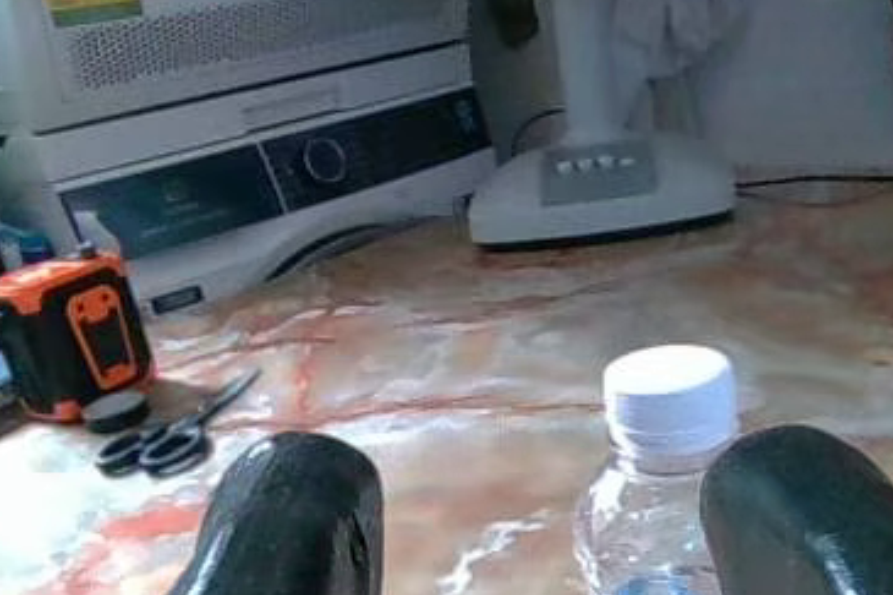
To fit around the white cap, the fingers should spread 3 cm.
The white cap is at a depth of 22 cm.
